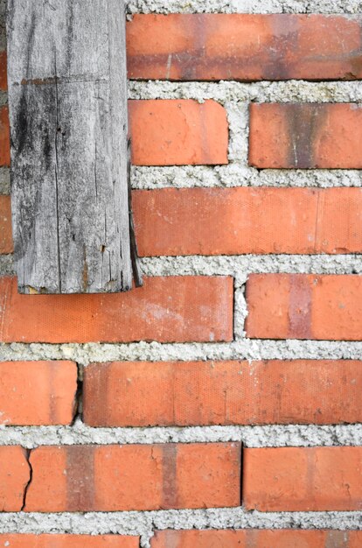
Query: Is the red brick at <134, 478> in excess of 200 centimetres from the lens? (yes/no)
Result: no
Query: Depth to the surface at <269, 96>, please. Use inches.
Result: 29.9
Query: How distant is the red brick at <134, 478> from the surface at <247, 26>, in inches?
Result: 17.8
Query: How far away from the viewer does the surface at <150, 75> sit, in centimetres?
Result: 75.8
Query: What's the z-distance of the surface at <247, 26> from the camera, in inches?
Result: 29.7
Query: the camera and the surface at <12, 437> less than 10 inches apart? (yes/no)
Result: no
